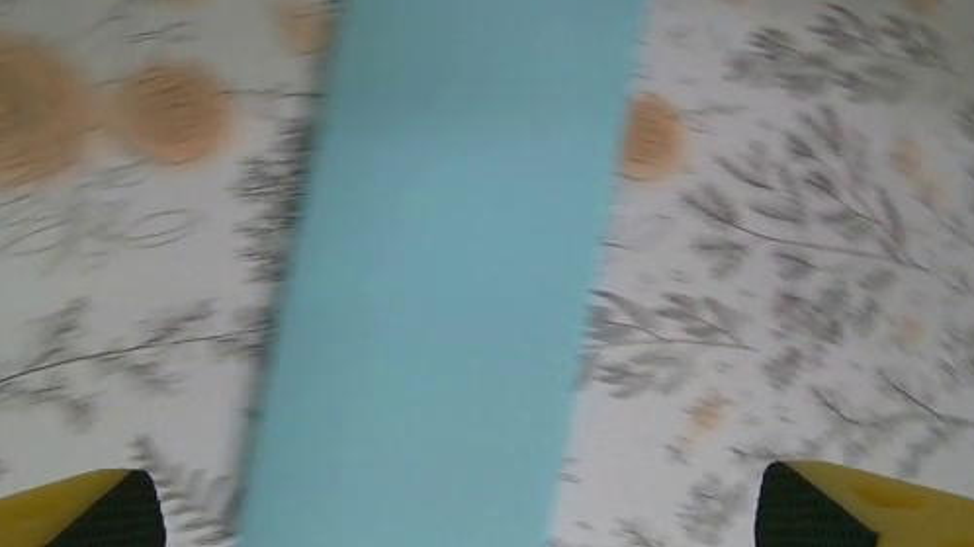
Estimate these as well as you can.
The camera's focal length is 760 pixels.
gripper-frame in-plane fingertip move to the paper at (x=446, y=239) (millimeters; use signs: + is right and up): -1, -34
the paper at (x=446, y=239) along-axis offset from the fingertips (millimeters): 135
